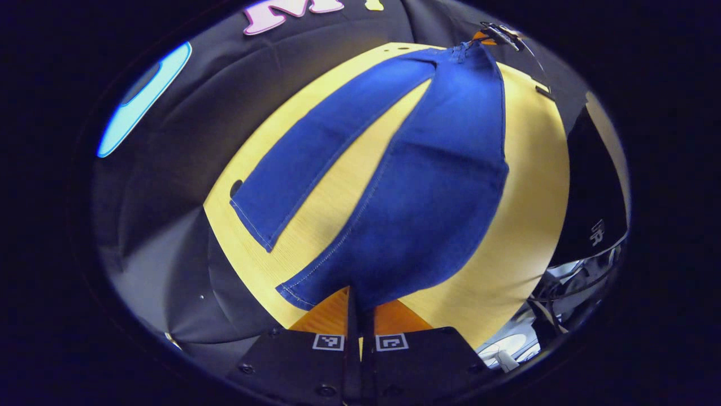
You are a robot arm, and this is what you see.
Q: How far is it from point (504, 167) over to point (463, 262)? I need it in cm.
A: Looks like 16 centimeters.
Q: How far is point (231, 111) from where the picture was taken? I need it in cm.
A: About 31 centimeters.
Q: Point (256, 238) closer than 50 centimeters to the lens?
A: yes
